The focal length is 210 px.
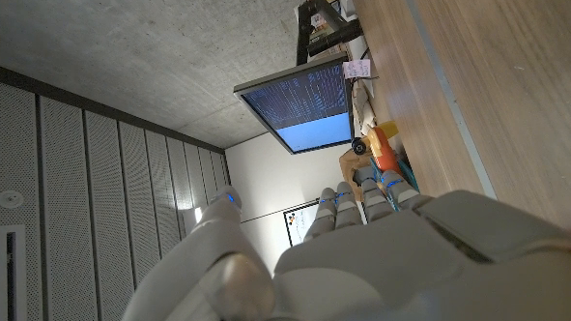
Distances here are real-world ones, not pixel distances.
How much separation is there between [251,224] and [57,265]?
146.9 centimetres

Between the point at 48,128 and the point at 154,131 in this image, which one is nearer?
the point at 48,128

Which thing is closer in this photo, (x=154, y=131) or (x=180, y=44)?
(x=180, y=44)

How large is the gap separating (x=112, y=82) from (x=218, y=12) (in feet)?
2.546

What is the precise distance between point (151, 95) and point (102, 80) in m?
0.249

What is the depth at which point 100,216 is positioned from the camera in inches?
49.17

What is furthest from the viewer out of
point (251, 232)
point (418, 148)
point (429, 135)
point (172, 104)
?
point (251, 232)

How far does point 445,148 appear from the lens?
0.304 metres

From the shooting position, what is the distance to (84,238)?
114.6 centimetres

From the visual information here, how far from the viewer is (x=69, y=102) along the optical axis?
132.5 centimetres

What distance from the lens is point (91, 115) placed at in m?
1.391

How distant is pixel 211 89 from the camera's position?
1.601 m

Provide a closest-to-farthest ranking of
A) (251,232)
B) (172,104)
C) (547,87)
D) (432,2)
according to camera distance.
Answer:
1. (547,87)
2. (432,2)
3. (172,104)
4. (251,232)

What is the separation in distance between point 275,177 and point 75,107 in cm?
156.1

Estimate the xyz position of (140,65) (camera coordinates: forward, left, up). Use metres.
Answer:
(1.293, 0.822, 0.495)

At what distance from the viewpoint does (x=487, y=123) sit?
0.207m

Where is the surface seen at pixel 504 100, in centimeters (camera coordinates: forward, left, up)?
(18.0, -19.2, 4.8)

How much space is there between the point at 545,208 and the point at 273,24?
1.348 m

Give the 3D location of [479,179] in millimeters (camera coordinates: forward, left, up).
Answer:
(244, -233, -21)

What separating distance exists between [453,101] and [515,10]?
0.114 m

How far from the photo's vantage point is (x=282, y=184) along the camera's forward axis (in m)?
2.277

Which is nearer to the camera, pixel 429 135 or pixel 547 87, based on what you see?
pixel 547 87

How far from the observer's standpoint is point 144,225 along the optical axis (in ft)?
4.749
